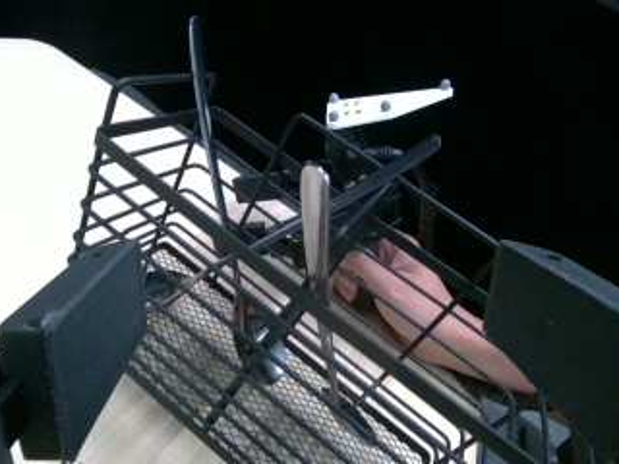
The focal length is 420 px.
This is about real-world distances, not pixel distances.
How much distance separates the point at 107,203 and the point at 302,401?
20.8cm

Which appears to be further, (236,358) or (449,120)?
(449,120)

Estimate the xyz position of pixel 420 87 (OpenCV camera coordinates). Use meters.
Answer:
(0.286, -0.375, 1.113)

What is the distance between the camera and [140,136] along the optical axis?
414 millimetres

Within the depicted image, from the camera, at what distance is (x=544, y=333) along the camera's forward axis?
0.279 ft

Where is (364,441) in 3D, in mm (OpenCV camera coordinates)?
(32, 122, 246)

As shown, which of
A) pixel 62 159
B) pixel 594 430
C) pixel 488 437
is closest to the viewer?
pixel 594 430

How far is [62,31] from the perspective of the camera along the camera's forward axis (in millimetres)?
1354

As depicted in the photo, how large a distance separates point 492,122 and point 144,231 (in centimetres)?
98.7

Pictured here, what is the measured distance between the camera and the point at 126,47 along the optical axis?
1495 millimetres

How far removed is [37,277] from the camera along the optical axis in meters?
0.240

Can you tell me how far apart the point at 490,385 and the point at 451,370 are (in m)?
0.033

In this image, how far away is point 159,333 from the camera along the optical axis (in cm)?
25.0

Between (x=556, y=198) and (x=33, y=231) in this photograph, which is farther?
(x=556, y=198)

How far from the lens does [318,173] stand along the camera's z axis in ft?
0.341

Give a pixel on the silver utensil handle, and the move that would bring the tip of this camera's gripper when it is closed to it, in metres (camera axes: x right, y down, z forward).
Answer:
(314, 221), offset (0.000, -0.010, -0.001)

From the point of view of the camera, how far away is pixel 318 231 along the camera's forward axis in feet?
0.380

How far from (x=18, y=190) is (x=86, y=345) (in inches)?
11.03
